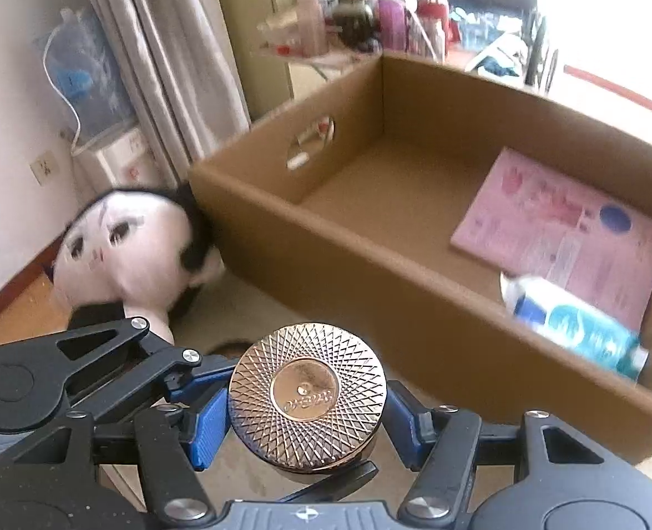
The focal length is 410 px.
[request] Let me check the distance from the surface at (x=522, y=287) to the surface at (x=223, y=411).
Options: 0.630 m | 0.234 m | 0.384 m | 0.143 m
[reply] 0.234 m
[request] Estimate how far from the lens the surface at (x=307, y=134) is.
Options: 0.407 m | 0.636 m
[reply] 0.407 m
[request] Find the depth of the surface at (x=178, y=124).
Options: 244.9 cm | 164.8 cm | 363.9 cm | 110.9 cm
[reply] 110.9 cm
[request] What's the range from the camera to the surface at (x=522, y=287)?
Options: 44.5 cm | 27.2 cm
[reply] 27.2 cm
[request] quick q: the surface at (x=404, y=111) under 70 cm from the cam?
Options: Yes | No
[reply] Yes
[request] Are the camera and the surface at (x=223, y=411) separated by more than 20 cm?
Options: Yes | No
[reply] No
